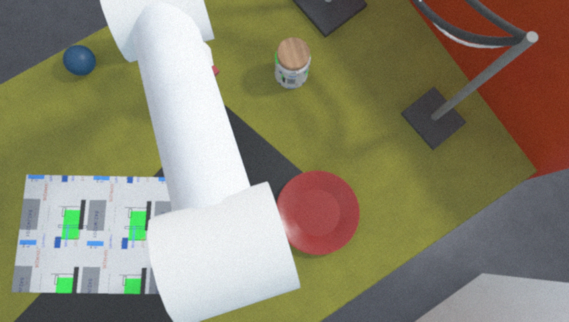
> Tell me the distance from the viewpoint to the ball seen at 79,60.
1) 2.885 m
2) 0.824 m
3) 1.542 m
2
> For the spot at pixel 472,86 and the plate seen at 318,212, whose distance to the camera is larger?
1) the plate seen at 318,212
2) the spot at pixel 472,86
1
> Guess how far the jar seen at 292,62 is from the lens.
1) 0.391 m
2) 0.784 m
2
> Please give distance of the jar seen at 292,62 from the spot at pixel 472,86.
1) 0.296 m
2) 0.485 m
1
> Estimate depth: the spot at pixel 119,307.
1) 1.665 m
2) 0.792 m
2
> So how far away from us is the spot at pixel 74,232 in this picture?
1) 1.782 m
2) 0.815 m
2
> Checking: how far is the spot at pixel 54,208 from my camera right now?
1) 1.429 m
2) 0.822 m
2
